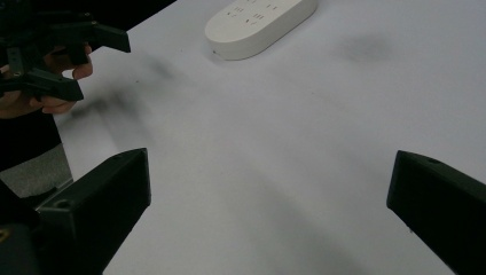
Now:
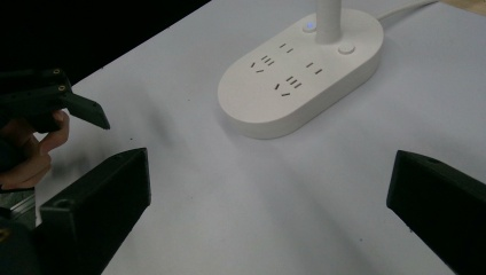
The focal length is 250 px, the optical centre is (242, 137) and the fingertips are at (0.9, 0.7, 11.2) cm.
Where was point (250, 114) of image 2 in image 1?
[229, 37]
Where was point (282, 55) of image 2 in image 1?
[249, 4]
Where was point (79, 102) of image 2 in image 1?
[106, 28]
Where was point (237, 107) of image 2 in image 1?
[219, 34]
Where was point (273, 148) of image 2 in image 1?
[247, 63]
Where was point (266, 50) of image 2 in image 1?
[238, 4]
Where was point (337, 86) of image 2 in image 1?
[288, 15]
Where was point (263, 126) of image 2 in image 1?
[238, 43]
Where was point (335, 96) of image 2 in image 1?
[288, 25]
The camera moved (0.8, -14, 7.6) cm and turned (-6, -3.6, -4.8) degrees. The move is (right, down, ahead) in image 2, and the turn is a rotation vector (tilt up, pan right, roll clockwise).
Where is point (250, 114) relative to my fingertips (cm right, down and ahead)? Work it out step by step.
Same point in image 1: (229, 37)
Lens distortion: small
Without the rotation = (229, 37) rotated by (6, 3.6, 4.8) degrees = (254, 5)
Disparity in y = 5 - 114 = -109 px
Pixels from centre = 5 - 137 = -132 px
Depth = (focal length * move down - pixels from centre * move ahead) / disparity = (250 * (-14) - (-132) * 7.6) / (-109) = (-3500 - (-1003.2)) / (-109) = -2496.8 / (-109) = 22.9 cm
Right of the camera = (x - centre x) * depth / focal length = (250 - 242) * 22.9 / 250 = 0.7 cm
Down from the camera = (y - centre y) * depth / focal length = (114 - 137) * 22.9 / 250 = -2.1 cm
Offset = (right, down, depth) - fingertips = (0.7, -2.1, 22.9) - (0.9, 0.7, 11.2) = (-0.2, -2.8, 11.7) cm
Between the fingers? no
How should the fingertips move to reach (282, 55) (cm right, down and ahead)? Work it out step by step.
Same point in image 1: (249, 4)
Lens distortion: small
Without the rotation = (249, 4) rotated by (6, 3.6, 4.8) degrees = (279, -31)
Disparity in y = -31 - 55 = -86 px
Pixels from centre = -31 - 137 = -168 px
Depth = (focal length * move down - pixels from centre * move ahead) / disparity = (250 * (-14) - (-168) * 7.6) / (-86) = (-3500 - (-1276.8)) / (-86) = -2223.2 / (-86) = 25.9 cm
Right of the camera = (x - centre x) * depth / focal length = (282 - 242) * 25.9 / 250 = 4.1 cm
Down from the camera = (y - centre y) * depth / focal length = (55 - 137) * 25.9 / 250 = -8.5 cm
Offset = (right, down, depth) - fingertips = (4.1, -8.5, 25.9) - (0.9, 0.7, 11.2) = (3.2, -9.2, 14.7) cm
Between the fingers? no
